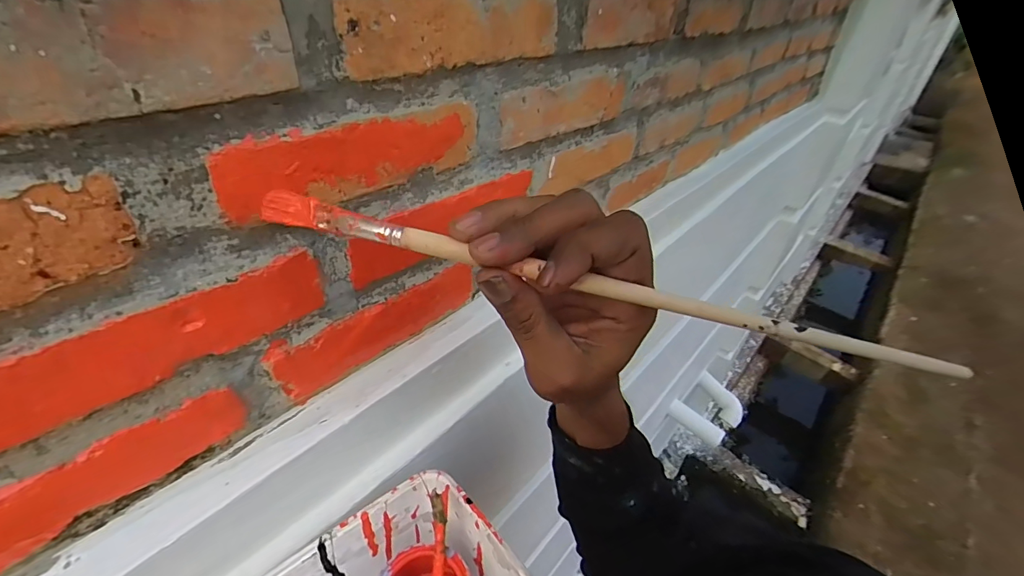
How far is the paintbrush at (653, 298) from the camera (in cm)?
19.8
